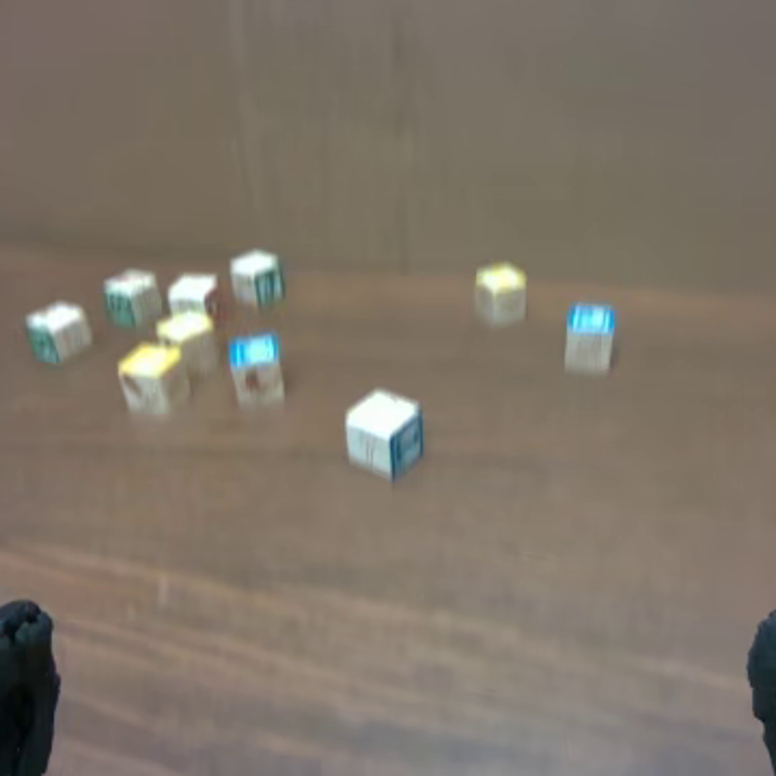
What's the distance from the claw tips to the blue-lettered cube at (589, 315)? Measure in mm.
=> Roughly 400 millimeters
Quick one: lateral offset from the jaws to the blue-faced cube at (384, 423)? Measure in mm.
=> Left by 20 millimeters
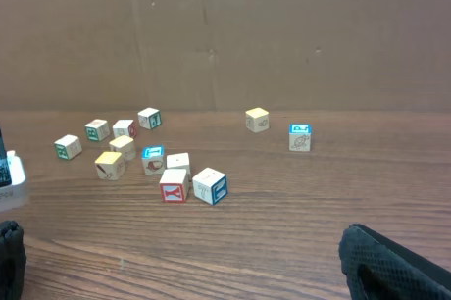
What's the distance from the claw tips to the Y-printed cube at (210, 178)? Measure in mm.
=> Roughly 296 millimeters
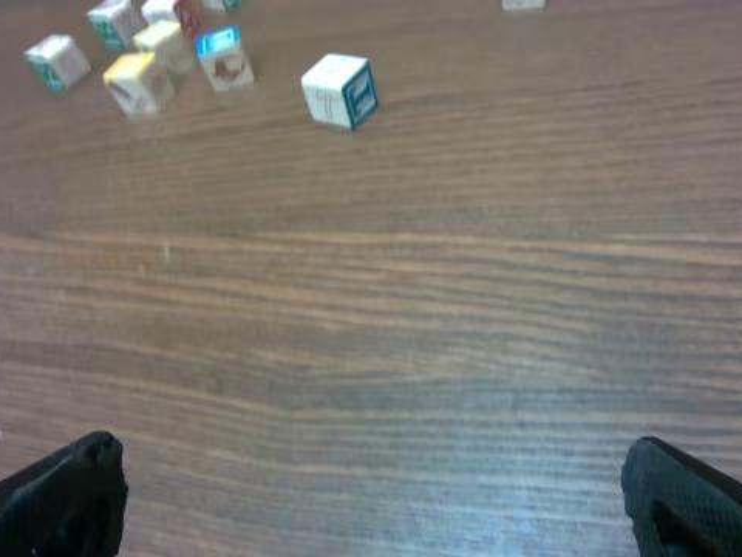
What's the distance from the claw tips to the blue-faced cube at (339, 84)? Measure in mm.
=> Roughly 238 millimeters
